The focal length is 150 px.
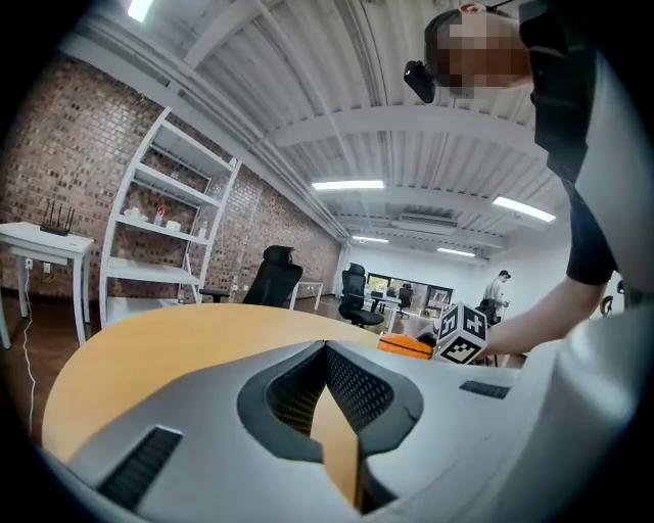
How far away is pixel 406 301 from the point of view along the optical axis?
197.96 inches

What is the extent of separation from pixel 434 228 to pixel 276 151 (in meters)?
3.701

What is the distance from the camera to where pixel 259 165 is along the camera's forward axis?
234.3cm

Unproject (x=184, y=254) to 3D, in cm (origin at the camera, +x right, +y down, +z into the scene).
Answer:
(-179.8, -4.2, 157.4)

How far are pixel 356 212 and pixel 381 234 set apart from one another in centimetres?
131.6

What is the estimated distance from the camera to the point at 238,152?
194.9 centimetres

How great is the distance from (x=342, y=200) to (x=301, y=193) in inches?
43.21

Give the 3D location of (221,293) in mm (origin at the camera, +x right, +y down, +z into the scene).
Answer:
(-799, 273, 1042)

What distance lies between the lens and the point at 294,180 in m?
2.713

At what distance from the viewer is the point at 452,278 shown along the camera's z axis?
440.0 cm

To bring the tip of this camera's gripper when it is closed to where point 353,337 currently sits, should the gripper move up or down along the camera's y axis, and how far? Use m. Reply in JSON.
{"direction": "down", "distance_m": 0.295}

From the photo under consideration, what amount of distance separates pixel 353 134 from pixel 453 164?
1.577m

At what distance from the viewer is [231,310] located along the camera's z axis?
57.6 centimetres

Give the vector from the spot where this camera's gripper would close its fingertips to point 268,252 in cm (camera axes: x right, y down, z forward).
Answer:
(-48.6, -9.8, 113.4)

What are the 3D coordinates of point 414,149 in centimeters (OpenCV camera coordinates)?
(126.6, -155.5, 177.2)

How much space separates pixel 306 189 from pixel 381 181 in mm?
1658

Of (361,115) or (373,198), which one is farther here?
(373,198)

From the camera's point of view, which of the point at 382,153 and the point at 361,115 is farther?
the point at 382,153

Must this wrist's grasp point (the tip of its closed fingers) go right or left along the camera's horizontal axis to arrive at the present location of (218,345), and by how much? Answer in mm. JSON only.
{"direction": "left", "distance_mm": 300}

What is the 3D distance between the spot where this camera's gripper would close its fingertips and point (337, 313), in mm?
3891

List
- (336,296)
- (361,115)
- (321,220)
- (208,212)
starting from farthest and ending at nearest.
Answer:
(336,296), (321,220), (208,212), (361,115)

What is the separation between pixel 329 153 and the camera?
2351 millimetres

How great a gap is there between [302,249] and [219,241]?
2300mm

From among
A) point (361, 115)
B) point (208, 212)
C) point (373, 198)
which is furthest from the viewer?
point (373, 198)

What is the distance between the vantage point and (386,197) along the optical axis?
289.2cm

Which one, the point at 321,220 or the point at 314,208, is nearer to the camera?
the point at 314,208

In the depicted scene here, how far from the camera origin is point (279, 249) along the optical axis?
119.8 centimetres
